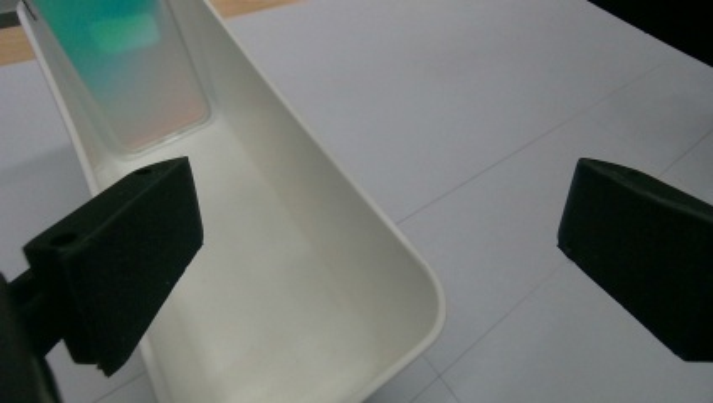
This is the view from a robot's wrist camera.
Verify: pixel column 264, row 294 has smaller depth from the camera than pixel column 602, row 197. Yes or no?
no
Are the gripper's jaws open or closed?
The jaws are wide open.
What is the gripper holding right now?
Nothing
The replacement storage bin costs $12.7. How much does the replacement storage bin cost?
The replacement storage bin costs $12.7.
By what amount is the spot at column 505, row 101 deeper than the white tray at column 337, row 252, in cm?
15.7
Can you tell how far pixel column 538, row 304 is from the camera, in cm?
24.2
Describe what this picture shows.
Two dark gripper jaws are seen above a long off-white tray with a translucent teal and pinkish item at its far end, on a pale surface marked with thin lines.
